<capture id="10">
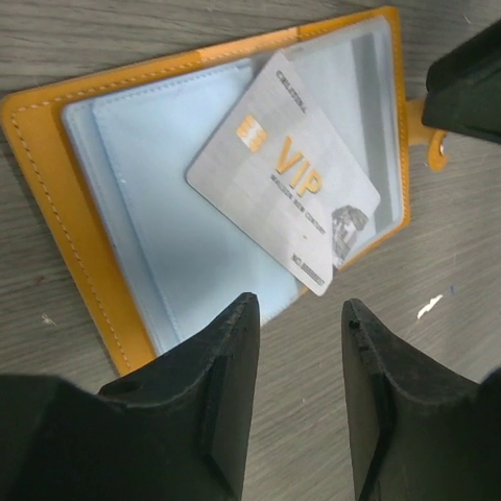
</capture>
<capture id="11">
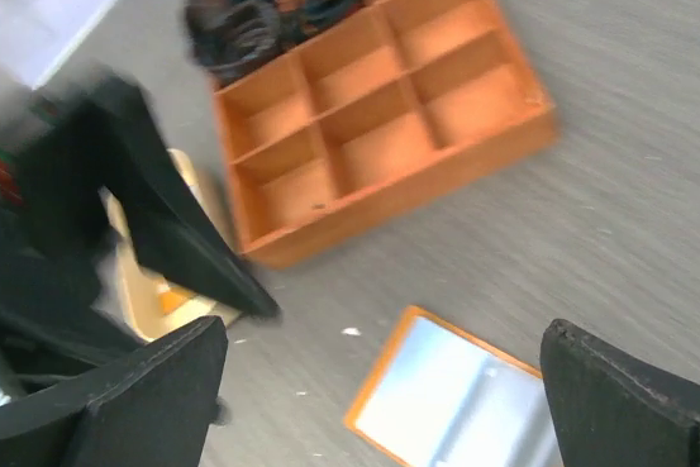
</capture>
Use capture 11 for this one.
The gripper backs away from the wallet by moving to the left.
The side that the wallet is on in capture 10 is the left.
